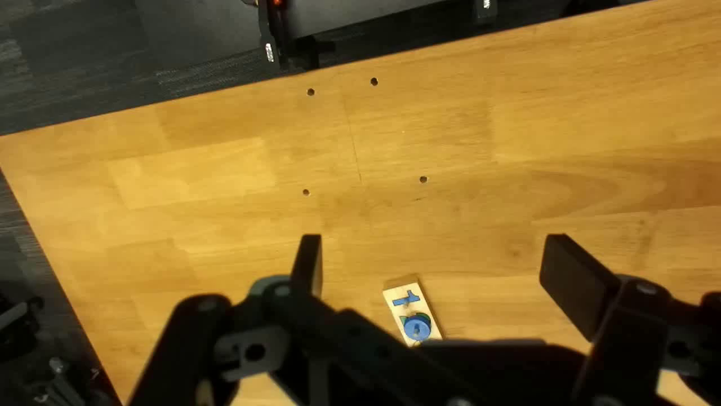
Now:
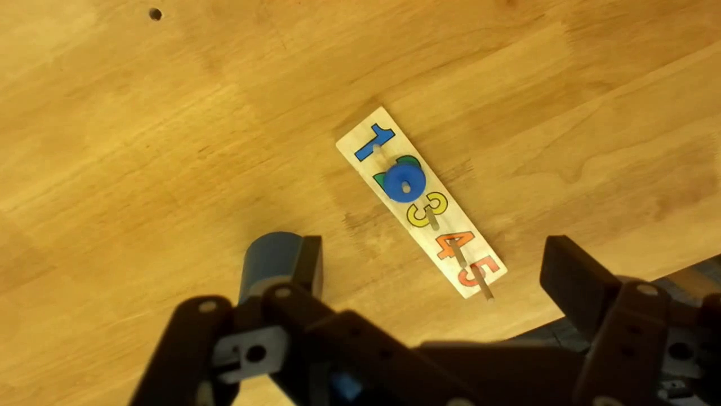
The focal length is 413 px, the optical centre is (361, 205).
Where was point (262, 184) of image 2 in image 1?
[333, 293]
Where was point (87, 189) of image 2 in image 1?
[235, 259]
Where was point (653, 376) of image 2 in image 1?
on the gripper
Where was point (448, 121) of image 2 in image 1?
[457, 302]
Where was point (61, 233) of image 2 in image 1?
[212, 275]
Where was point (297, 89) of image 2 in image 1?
[371, 253]
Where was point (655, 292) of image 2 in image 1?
on the gripper
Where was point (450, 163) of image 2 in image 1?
[451, 324]
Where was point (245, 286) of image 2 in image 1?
hidden
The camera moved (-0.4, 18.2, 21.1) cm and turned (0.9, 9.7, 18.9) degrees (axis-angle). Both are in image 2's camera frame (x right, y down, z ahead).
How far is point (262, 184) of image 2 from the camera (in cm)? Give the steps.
In image 1: (333, 293)
Lens distortion: small
Corrected for the turn = (333, 293) rotated by (-0.9, -9.7, -18.9) degrees = (295, 318)
Disparity in y = 318 - 184 = 134 px
Pixels from centre = 318 - 205 = 113 px
Depth = (focal length * move down - pixels from centre * move ahead) / disparity = (413 * 18.2 - 113 * 21.1) / 134 = (7516.6 - 2384.3) / 134 = 5132.3 / 134 = 38.3 cm
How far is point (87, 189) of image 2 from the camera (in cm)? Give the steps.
In image 1: (235, 259)
Lens distortion: small
Corrected for the turn = (235, 259) rotated by (-0.9, -9.7, -18.9) degrees = (182, 322)
Disparity in y = 322 - 189 = 133 px
Pixels from centre = 322 - 205 = 117 px
Depth = (focal length * move down - pixels from centre * move ahead) / disparity = (413 * 18.2 - 117 * 21.1) / 133 = (7516.6 - 2468.7) / 133 = 5047.9 / 133 = 38.0 cm
